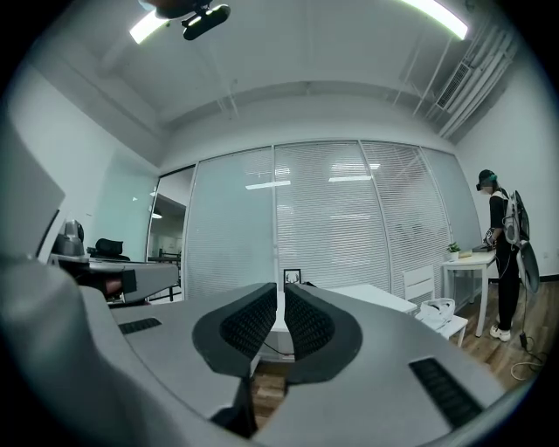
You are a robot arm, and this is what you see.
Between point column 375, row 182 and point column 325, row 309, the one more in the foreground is point column 325, row 309.
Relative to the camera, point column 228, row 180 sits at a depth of 1.55m.
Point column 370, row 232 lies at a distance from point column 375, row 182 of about 0.59m.
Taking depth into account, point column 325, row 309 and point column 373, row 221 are 1.45m apart.
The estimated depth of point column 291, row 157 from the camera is 1.50m.
